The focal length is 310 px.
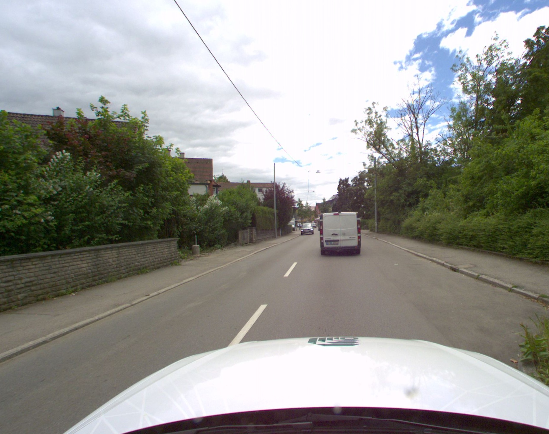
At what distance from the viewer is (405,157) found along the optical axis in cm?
2806

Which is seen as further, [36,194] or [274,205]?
[274,205]

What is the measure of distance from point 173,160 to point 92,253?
7913mm

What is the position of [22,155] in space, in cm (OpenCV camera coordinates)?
(-590, -146, 867)

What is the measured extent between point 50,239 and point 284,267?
6.54 m

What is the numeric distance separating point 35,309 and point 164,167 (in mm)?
7033

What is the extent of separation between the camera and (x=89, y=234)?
9931 mm

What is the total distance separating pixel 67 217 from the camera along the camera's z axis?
364 inches

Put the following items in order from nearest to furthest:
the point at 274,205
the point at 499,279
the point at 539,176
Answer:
the point at 499,279
the point at 539,176
the point at 274,205

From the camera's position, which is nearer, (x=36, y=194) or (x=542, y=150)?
(x=36, y=194)

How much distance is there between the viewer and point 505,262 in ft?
27.6

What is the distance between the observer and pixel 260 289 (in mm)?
7629

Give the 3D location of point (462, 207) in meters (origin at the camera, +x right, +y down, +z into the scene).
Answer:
(9.76, -0.48, 14.48)

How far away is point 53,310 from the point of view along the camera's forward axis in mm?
6852

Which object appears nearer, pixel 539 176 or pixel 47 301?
pixel 47 301

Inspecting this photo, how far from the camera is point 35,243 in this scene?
340 inches

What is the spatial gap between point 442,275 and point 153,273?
9233mm

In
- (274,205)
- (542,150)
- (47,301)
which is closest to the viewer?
(47,301)

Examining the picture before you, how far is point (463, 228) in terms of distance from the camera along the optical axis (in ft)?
41.1

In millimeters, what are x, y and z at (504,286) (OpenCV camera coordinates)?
(5276, 1573, 6209)

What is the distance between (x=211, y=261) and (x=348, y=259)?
20.3ft

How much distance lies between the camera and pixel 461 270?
844 centimetres

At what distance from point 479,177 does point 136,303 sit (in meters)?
14.8
